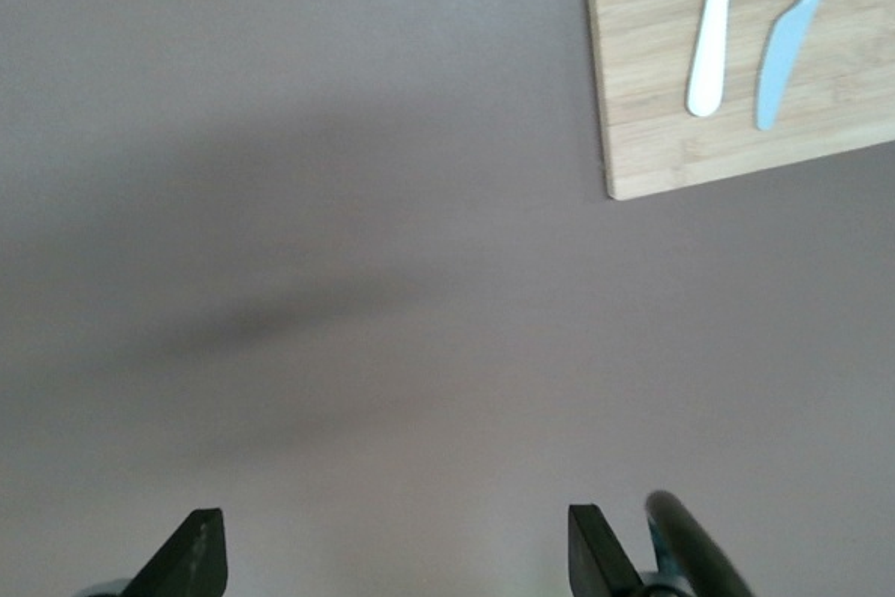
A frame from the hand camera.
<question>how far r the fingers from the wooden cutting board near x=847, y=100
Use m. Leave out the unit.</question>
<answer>0.436</answer>
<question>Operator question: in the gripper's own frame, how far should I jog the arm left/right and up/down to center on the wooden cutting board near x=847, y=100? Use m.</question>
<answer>right by 0.304 and up by 0.173</answer>
